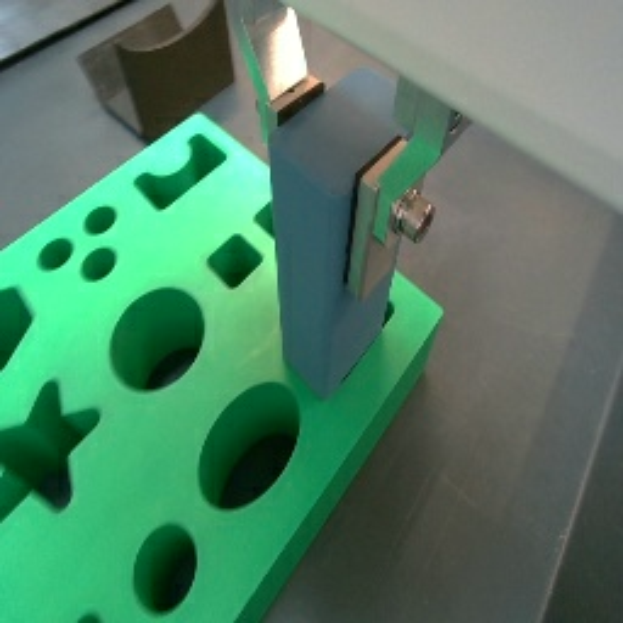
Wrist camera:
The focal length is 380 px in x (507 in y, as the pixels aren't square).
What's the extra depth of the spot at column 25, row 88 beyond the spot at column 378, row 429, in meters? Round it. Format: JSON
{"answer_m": 0.22}
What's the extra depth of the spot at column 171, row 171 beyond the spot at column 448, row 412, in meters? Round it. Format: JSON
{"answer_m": 0.04}
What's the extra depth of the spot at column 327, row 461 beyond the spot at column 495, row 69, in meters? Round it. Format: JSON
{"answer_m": 0.11}
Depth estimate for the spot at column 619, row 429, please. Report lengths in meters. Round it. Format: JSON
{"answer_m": 0.23}
